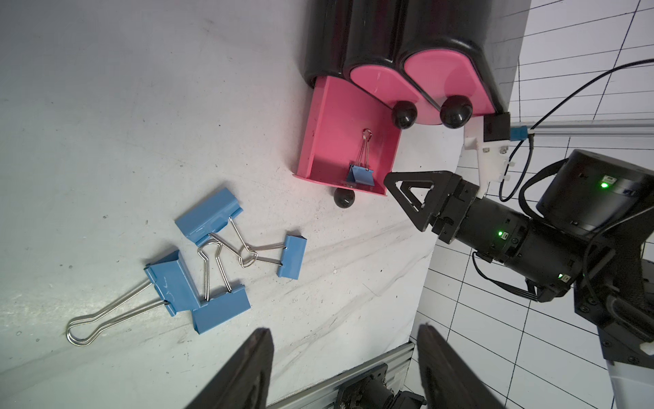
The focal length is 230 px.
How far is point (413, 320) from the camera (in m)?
0.74
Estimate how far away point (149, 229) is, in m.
0.19
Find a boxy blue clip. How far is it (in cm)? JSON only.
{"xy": [205, 219], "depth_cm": 20.9}
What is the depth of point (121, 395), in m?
0.20
